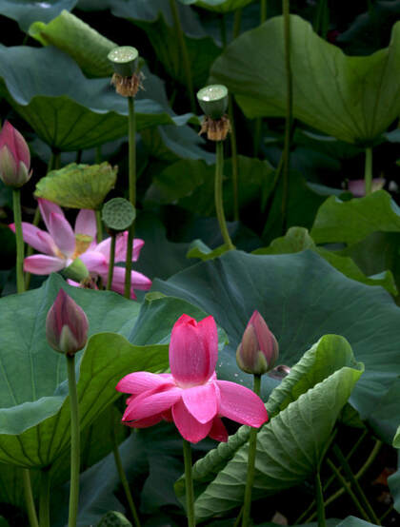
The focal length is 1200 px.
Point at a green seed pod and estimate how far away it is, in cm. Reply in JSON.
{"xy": [213, 100], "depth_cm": 221.3}
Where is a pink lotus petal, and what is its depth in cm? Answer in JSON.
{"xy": [192, 351], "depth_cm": 163.8}
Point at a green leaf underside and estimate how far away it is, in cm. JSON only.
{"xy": [282, 432], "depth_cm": 184.5}
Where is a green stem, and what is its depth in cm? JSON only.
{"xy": [131, 190], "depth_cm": 238.3}
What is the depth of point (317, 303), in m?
2.396
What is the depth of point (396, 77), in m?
3.082
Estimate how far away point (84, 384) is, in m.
1.812
